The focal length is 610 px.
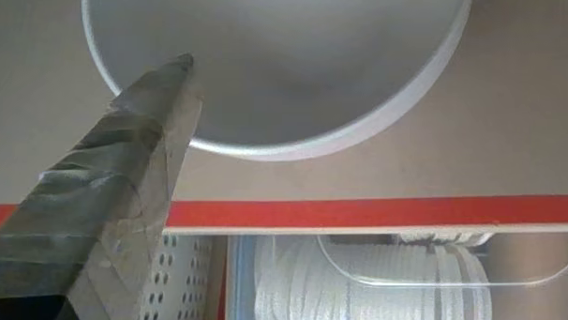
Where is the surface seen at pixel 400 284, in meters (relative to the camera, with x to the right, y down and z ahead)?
(0.077, 0.082, 0.398)

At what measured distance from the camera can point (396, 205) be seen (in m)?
0.20

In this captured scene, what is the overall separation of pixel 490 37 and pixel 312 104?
0.220 feet

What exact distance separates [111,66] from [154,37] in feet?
0.07

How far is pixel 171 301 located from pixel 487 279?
0.31 m

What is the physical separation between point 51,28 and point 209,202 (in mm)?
106

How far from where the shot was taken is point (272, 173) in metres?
0.22

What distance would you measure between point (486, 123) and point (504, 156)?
13 mm

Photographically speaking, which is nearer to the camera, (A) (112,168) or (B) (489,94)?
(A) (112,168)

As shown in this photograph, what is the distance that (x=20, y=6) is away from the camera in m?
0.27

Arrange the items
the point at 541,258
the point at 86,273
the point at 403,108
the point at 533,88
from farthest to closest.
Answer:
the point at 541,258 > the point at 533,88 > the point at 403,108 > the point at 86,273

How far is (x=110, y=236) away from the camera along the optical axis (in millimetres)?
88

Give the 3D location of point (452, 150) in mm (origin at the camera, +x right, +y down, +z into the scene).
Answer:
(57, -3, 198)

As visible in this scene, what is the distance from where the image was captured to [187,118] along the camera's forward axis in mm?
119

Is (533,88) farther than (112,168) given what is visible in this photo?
Yes

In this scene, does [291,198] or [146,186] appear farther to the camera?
[291,198]

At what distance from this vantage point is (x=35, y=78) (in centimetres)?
25.9

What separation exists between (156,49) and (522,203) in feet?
0.41

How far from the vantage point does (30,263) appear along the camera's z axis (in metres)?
0.08

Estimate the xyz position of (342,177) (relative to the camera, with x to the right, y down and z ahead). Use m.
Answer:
(0.021, 0.006, 0.209)

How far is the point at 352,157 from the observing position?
21.0 centimetres

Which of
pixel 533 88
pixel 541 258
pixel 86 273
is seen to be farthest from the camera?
pixel 541 258

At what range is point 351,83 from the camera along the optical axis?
8.09 inches
